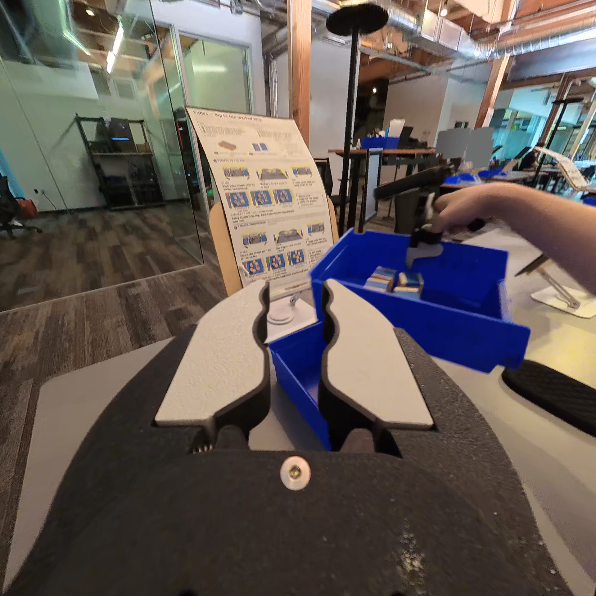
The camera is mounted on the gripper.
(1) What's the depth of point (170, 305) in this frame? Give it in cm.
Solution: 217.2 centimetres, roughly.
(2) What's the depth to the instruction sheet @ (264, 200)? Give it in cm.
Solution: It's 56.8 centimetres away.
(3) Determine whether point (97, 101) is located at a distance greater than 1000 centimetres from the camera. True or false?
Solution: false
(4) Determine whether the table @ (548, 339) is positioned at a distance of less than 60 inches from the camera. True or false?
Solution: true
